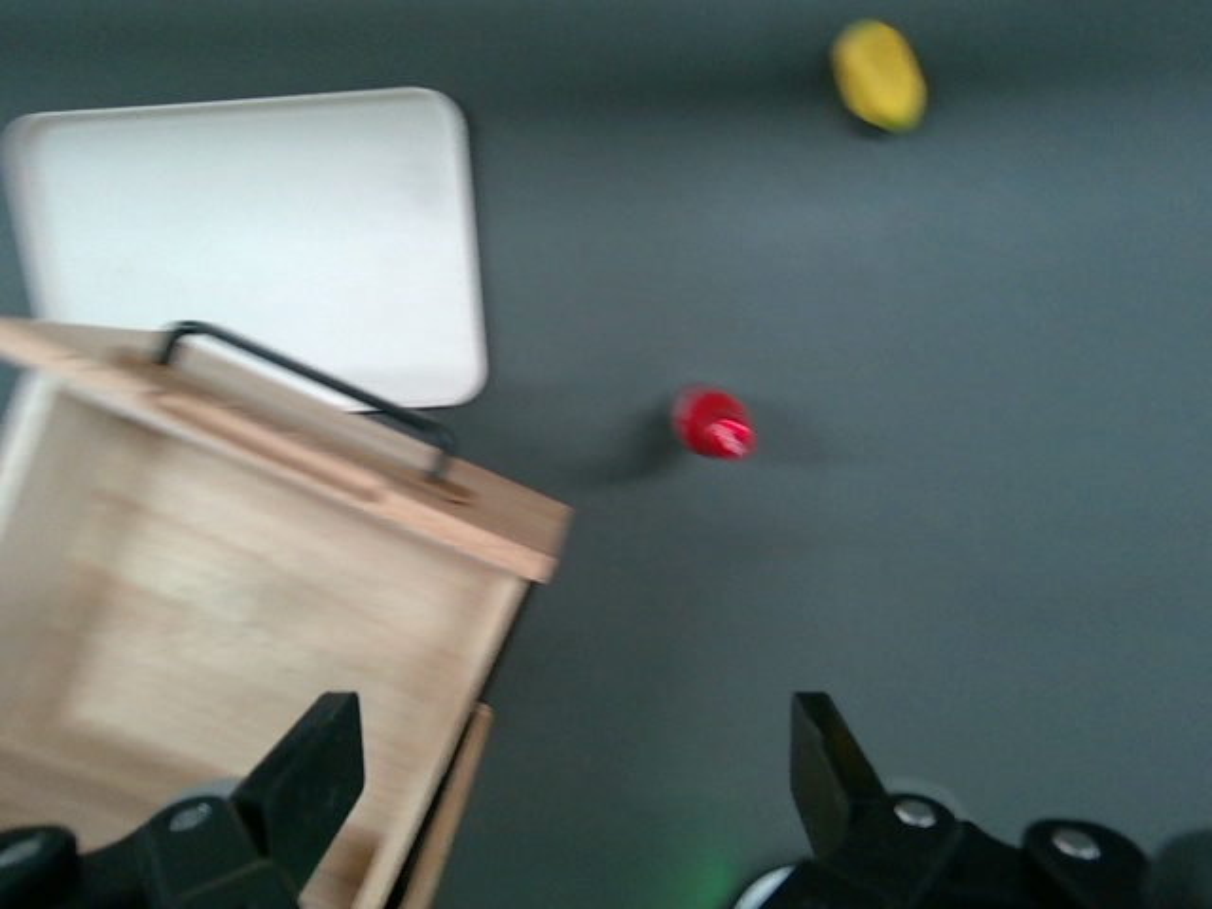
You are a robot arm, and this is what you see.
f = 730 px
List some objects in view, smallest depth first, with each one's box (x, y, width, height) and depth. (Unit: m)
1. wooden drawer box: [0, 320, 568, 589]; 0.400 m
2. red bottle: [672, 386, 84, 74]; 0.503 m
3. yellow block: [831, 19, 95, 114]; 0.582 m
4. white rectangular tray: [4, 89, 483, 318]; 0.638 m

